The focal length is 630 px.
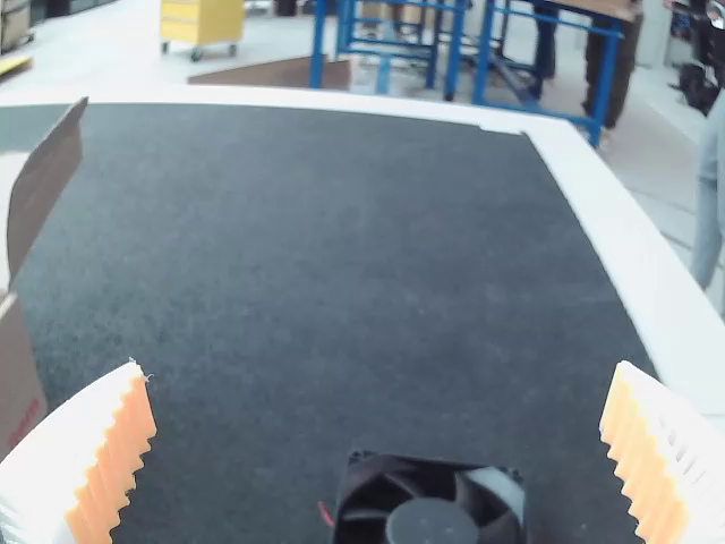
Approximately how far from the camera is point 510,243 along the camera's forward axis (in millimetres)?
604

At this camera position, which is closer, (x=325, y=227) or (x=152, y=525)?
(x=152, y=525)

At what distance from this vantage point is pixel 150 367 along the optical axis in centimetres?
39.2

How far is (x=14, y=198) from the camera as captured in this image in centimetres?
24.5

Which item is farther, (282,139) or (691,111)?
(691,111)

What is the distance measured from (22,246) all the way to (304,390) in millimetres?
201

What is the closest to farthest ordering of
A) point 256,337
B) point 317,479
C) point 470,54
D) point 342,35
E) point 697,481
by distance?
1. point 697,481
2. point 317,479
3. point 256,337
4. point 342,35
5. point 470,54

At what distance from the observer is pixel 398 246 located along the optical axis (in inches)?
22.51

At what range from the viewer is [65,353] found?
0.39 meters

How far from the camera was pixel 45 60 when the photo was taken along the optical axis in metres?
4.38

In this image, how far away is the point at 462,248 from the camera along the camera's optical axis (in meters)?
0.58

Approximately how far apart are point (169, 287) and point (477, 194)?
14.85 inches

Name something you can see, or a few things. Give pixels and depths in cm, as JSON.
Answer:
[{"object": "fan", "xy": [429, 503], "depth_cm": 28.6}]

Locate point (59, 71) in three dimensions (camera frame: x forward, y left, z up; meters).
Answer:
(4.048, 2.452, 1.683)

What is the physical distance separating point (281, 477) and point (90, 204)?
1.344 ft

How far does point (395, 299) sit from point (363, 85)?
145.42 inches

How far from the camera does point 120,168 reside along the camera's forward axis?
2.236 ft

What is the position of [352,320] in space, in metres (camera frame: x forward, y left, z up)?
(0.465, 0.014, -0.026)
